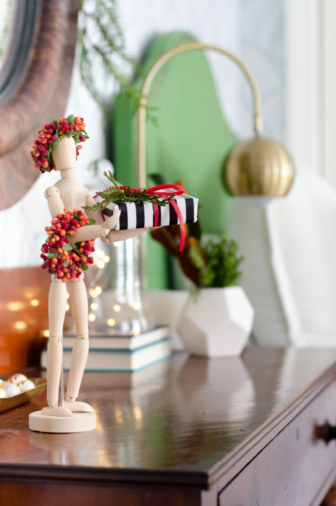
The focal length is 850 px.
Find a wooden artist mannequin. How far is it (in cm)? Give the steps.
Location: (78, 290)
Edge pixels: (66, 416), (74, 140)
Size in the image = √((74 - 66)² + (416 - 140)²) = 276 px
True size ≈ 29.1 cm
Depth = focal length · true size / size in the image = 850 · 29.1 / 276 = 89.6 cm
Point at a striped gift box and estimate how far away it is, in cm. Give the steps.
Location: (147, 212)
Edge pixels: (104, 214), (196, 210)
Size in the image = √((196 - 104)² + (214 - 210)²) = 92 px
True size ≈ 9.7 cm
Depth = focal length · true size / size in the image = 850 · 9.7 / 92 = 89.6 cm
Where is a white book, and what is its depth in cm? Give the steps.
Location: (119, 358)
Edge pixels: (40, 365), (170, 354)
Size in the image = √((170 - 40)² + (365 - 354)²) = 130 px
True size ≈ 18.6 cm
Depth = focal length · true size / size in the image = 850 · 18.6 / 130 = 121.6 cm
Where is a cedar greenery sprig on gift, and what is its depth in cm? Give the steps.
Location: (126, 196)
Edge pixels: (83, 207), (175, 196)
Size in the image = √((175 - 83)² + (207 - 196)²) = 93 px
True size ≈ 9.8 cm
Depth = focal length · true size / size in the image = 850 · 9.8 / 93 = 89.6 cm
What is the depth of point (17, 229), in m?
1.236
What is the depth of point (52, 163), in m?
0.916
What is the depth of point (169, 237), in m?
1.442
